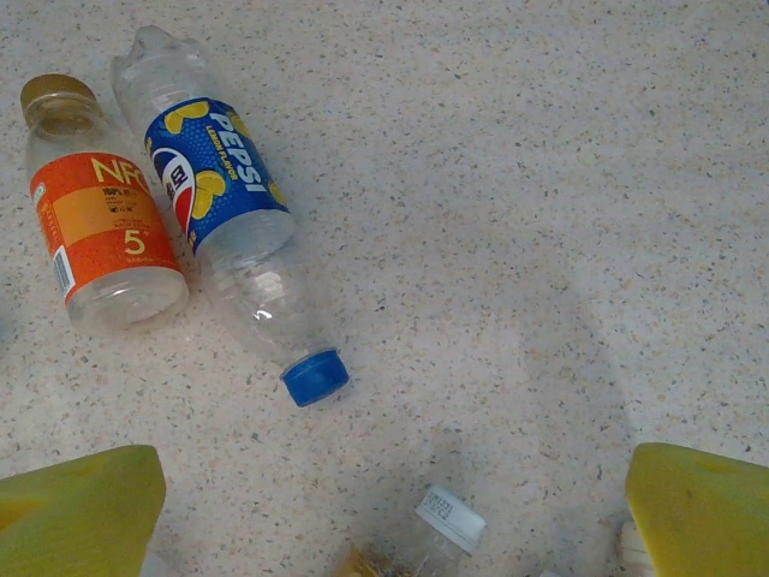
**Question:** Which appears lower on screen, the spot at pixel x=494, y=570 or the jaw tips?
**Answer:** The spot at pixel x=494, y=570.

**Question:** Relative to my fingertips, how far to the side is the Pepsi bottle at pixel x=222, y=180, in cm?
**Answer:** Left: 8.5 cm.

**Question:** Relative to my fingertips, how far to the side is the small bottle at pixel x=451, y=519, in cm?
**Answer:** Right: 2.7 cm.

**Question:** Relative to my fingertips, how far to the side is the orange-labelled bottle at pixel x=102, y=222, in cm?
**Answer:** Left: 14.4 cm.

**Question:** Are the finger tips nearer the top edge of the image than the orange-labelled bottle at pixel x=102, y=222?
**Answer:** No.

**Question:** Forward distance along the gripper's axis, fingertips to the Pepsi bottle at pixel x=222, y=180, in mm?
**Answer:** 170 mm.

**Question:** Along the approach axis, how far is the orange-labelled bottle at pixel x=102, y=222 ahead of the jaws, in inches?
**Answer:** 6.2 in.

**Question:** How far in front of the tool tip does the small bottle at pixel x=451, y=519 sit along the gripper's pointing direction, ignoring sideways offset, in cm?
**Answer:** 7.5 cm.

